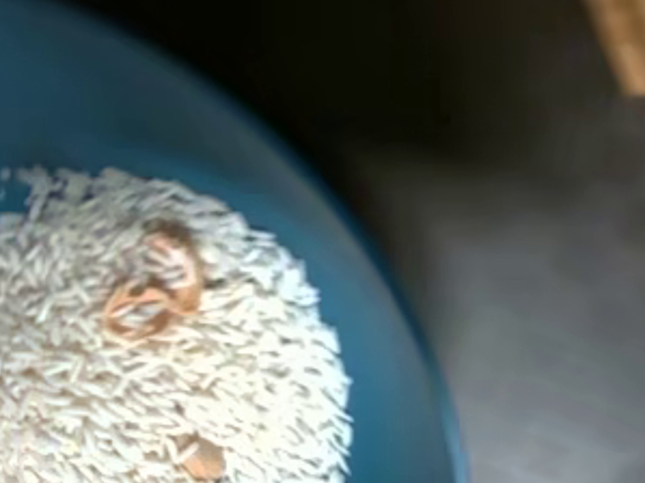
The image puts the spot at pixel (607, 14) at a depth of 15 centimetres.
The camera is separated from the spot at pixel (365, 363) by 16 centimetres.
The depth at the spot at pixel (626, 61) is 15 centimetres.
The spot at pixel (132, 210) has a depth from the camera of 16 centimetres.
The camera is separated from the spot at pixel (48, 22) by 13 centimetres.
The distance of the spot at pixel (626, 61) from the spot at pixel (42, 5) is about 12 centimetres.
